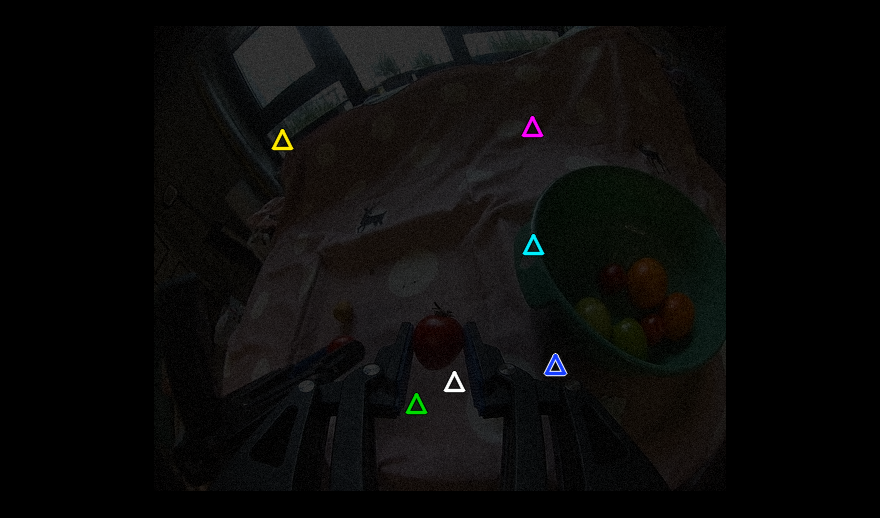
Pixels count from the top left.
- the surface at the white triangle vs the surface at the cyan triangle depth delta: 3.7 cm
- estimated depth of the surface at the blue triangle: 14.1 cm
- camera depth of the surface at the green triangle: 17.4 cm
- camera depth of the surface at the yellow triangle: 95.1 cm
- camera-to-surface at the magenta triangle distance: 36.9 cm
